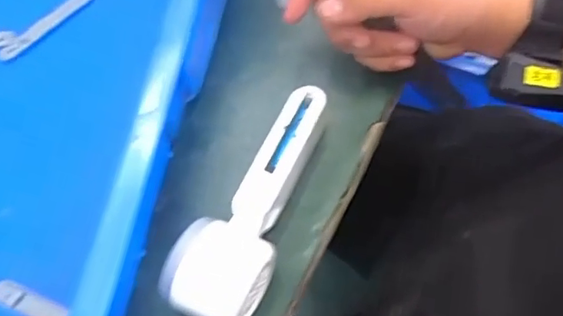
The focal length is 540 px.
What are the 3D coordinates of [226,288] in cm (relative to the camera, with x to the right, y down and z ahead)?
(-3.5, 8.2, 34.2)

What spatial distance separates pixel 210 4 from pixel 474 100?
1.445 ft

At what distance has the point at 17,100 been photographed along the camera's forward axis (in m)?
0.43

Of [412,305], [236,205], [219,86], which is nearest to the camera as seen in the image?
[236,205]

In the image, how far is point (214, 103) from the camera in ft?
1.40

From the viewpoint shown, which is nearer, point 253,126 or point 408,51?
point 408,51

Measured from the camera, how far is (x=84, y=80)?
0.45 meters

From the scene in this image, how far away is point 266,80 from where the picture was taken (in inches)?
17.01

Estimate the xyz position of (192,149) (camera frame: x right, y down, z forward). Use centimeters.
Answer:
(-6.8, -0.7, 41.6)

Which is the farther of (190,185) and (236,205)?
(190,185)

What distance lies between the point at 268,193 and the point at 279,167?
0.061 ft

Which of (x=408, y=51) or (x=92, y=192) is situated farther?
(x=92, y=192)

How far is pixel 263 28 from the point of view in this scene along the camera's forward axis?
442 mm

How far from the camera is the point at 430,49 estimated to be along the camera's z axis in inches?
15.23

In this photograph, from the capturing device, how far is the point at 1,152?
42.5 centimetres

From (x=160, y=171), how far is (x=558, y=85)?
0.29 meters

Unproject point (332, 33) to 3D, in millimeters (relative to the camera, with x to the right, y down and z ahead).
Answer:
(36, -87, 372)

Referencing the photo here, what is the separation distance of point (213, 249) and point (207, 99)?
13.3 cm

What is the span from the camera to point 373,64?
0.40 metres

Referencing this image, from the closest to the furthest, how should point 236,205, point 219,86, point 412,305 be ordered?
point 236,205, point 412,305, point 219,86

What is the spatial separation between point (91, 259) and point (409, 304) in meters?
0.23

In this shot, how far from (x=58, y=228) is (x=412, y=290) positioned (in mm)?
268

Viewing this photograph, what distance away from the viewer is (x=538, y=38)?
0.37m
